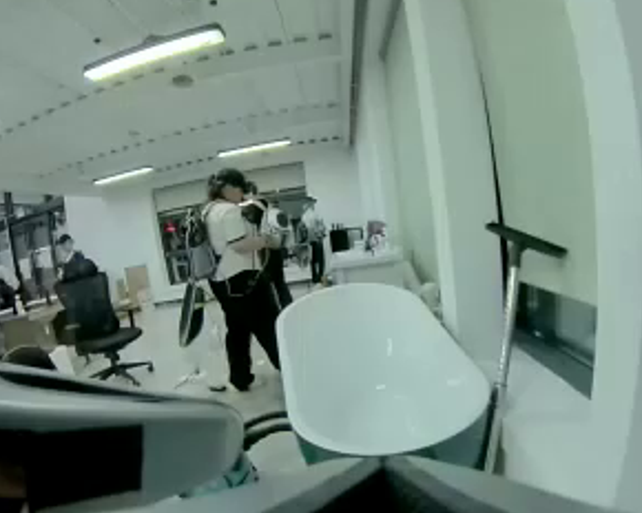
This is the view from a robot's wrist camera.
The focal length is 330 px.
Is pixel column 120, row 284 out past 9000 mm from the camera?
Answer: Nope.
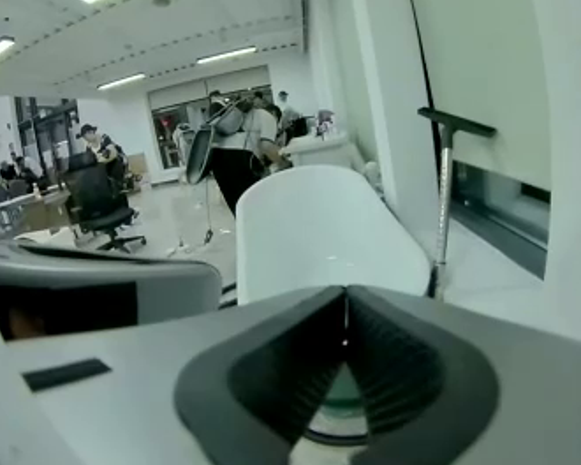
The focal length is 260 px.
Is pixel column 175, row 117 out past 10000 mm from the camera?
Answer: Nope.
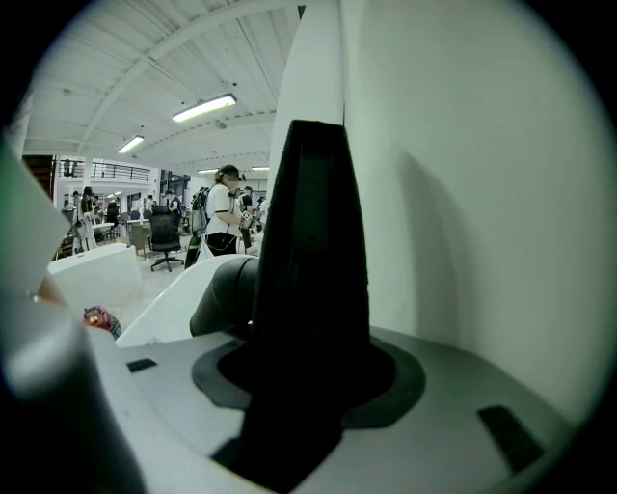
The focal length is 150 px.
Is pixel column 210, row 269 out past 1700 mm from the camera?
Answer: Nope.
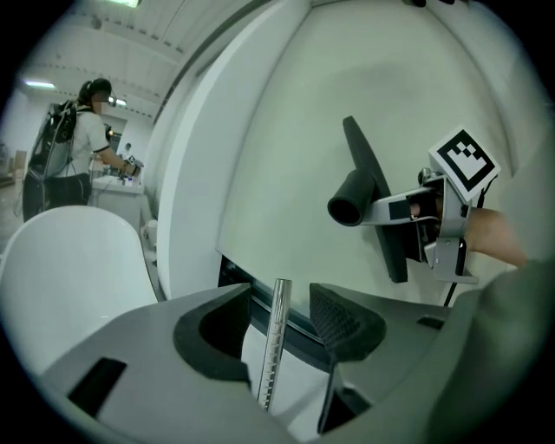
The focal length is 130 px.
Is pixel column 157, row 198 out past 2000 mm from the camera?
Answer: Nope.
